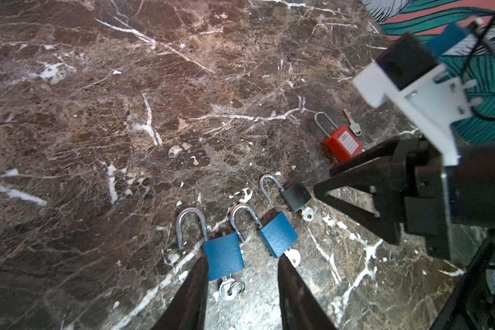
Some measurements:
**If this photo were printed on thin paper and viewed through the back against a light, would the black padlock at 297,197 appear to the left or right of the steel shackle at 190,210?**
Left.

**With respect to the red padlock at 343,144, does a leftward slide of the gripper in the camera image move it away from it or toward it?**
Away from it.

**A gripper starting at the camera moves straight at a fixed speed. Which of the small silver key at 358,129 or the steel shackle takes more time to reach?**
The small silver key.

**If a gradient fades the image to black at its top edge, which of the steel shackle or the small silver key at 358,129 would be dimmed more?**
The small silver key.

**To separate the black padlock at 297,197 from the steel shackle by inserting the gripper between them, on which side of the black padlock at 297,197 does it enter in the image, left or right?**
Left.

